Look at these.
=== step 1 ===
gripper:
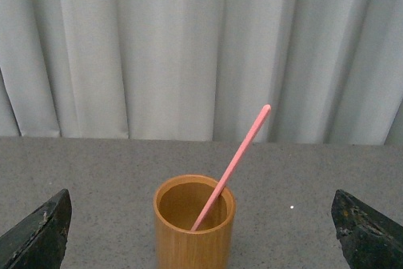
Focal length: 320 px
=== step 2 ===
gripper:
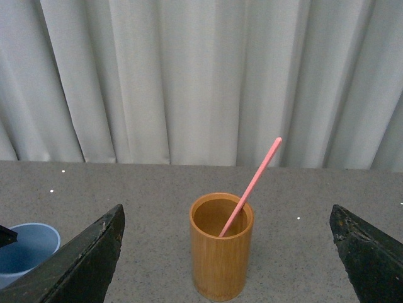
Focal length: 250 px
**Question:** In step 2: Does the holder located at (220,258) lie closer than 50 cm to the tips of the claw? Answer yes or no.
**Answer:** Yes.

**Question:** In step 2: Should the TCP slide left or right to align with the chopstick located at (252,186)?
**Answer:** Right.

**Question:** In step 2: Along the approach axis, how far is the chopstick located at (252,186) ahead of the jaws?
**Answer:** Approx. 18.3 cm.

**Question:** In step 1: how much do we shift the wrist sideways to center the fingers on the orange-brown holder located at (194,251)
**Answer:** Right: 1.5 cm.

